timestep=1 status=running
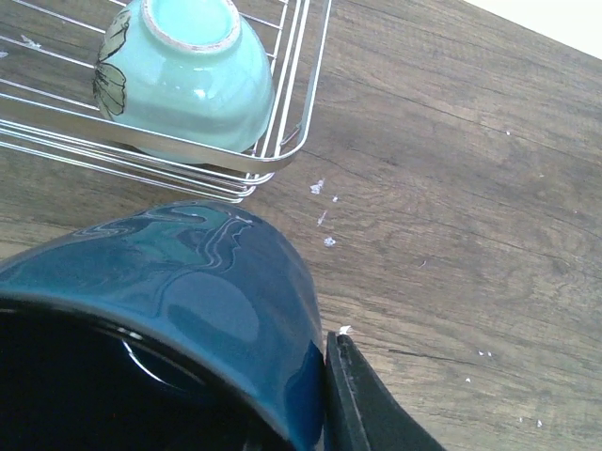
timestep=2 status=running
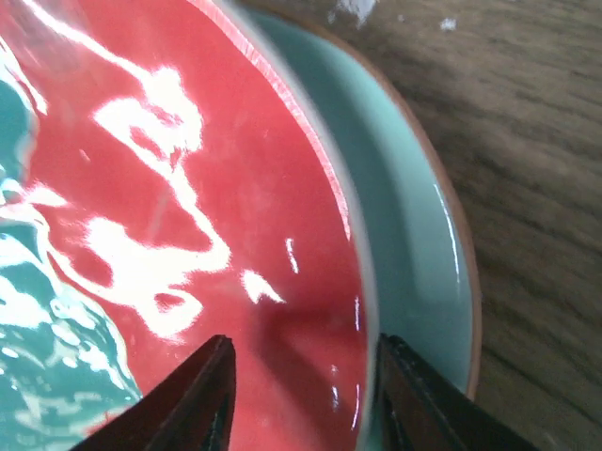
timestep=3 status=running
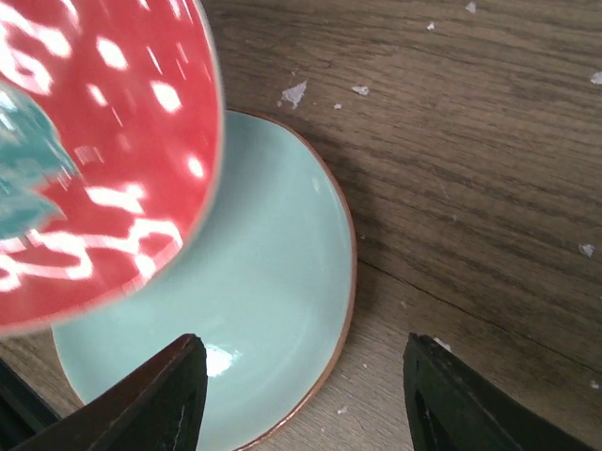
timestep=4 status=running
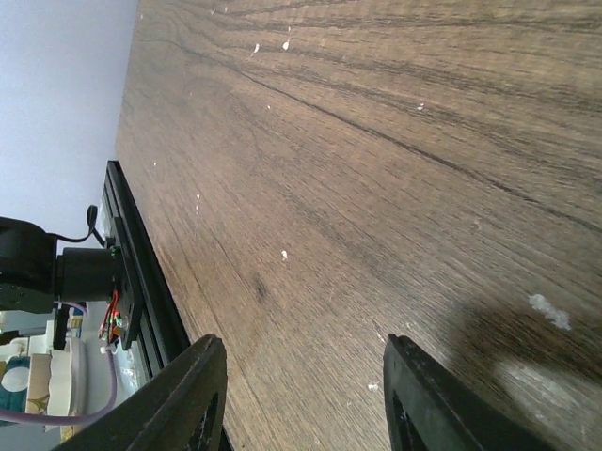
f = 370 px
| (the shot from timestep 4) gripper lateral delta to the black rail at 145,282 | 6.1 in to the left |
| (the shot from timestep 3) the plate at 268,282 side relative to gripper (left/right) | Left |
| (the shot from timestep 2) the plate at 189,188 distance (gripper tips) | 2.4 in |
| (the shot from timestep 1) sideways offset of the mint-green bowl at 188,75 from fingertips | 2.5 in to the left |
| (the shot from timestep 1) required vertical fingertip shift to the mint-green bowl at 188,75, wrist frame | 2.4 in up |
